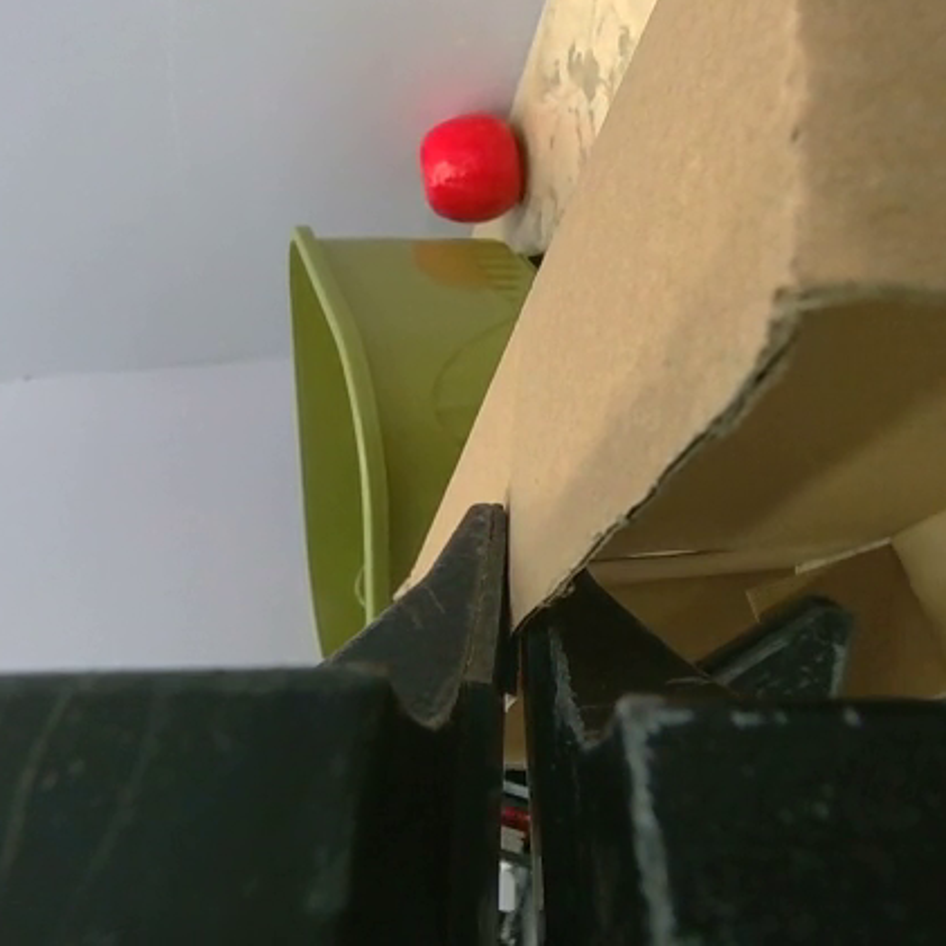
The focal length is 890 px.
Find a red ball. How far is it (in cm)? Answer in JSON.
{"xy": [468, 153], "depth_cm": 60.3}
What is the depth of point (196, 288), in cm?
74.9
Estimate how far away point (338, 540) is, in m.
0.760
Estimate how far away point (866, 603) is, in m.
0.319
